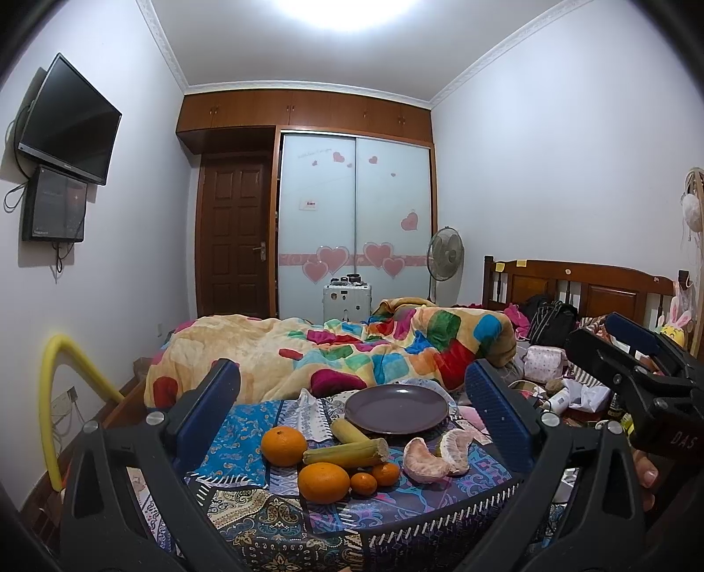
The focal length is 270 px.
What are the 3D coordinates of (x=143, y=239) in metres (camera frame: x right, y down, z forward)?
(-1.574, -0.333, 1.564)

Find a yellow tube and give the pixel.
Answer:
(46, 396)

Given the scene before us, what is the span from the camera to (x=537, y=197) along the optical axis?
131.1 centimetres

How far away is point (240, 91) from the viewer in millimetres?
1936

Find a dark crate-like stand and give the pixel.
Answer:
(422, 523)

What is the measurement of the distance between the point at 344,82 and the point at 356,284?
194.2cm

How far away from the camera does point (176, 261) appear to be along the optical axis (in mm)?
2270

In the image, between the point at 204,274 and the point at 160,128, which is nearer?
the point at 160,128

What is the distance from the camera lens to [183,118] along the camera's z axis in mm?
1834

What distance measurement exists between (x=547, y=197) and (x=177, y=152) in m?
3.059

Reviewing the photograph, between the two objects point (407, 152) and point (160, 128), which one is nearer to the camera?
point (160, 128)

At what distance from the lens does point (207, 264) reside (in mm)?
2650

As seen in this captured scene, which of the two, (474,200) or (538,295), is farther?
(474,200)

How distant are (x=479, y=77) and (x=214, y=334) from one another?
2.544 metres

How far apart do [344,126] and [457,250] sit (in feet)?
4.975

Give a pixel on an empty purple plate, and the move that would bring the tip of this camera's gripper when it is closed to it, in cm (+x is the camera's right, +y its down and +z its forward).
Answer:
(396, 409), offset (8.4, 20.8, 34.9)

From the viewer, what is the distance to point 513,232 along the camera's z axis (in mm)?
1550

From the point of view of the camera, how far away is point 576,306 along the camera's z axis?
108.4 cm

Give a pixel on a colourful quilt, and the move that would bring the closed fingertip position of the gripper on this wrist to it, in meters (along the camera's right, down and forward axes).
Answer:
(352,347), offset (-0.002, 0.194, 0.829)

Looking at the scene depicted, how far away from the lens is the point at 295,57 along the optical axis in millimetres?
1645

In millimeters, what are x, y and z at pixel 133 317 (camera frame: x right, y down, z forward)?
(-1521, 236, 1410)
